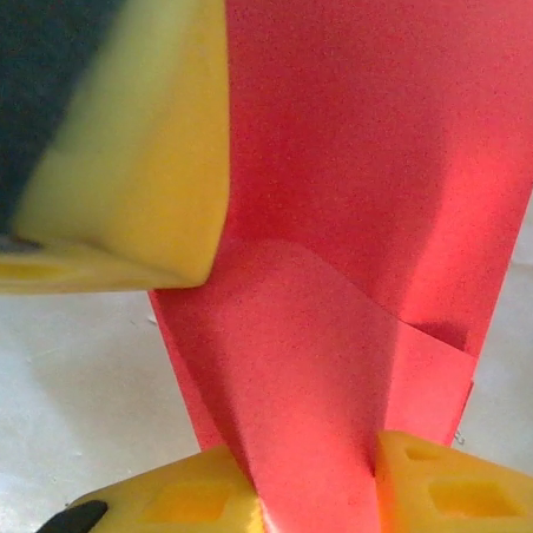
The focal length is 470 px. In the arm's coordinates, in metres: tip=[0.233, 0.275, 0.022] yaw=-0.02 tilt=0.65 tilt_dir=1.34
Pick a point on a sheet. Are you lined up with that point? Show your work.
Sheet: at (329, 381)
Spot straight below the gripper: (332, 453)
Offset right in the image ≈ 0.000 m
Offset up in the image ≈ 0.015 m
Image right, in the arm's axes = (cos(yaw), sin(yaw)) = (cos(-0.02), sin(-0.02)) = (1.000, -0.020)
Image up, in the arm's axes = (-sin(yaw), cos(yaw)) = (0.020, 1.000)
Move = offset right × image right + offset up × image up = 0.000 × (1.000, -0.020) + 0.015 × (0.020, 1.000) = (0.000, 0.015) m
Target = tip + move = (0.233, 0.275) + (0.000, 0.015) = (0.233, 0.290) m
Distance to move = √(0.000² + 0.015²) = 0.015 m
Lined up (within 0.02 m)? 0.015 < 0.02, so yes
